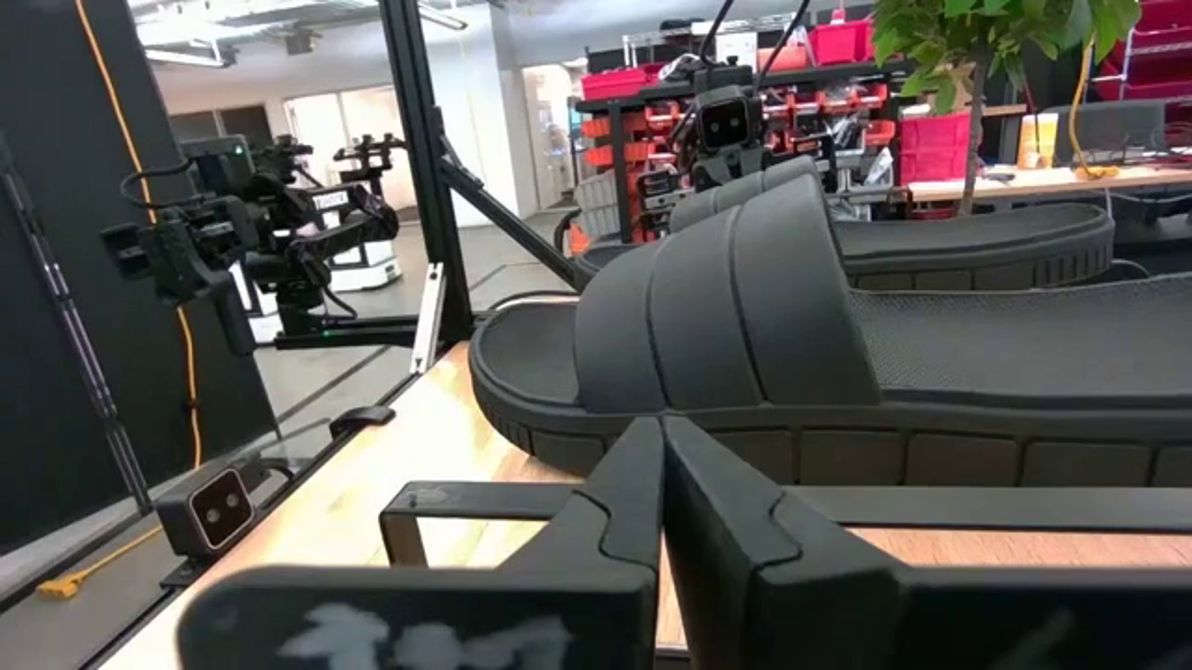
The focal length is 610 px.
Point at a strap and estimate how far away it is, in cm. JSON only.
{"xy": [714, 317], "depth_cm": 16.5}
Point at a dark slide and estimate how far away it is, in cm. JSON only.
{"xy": [1019, 388], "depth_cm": 15.3}
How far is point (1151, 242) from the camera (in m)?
2.027
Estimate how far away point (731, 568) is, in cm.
6.5
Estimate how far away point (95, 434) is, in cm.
172.3
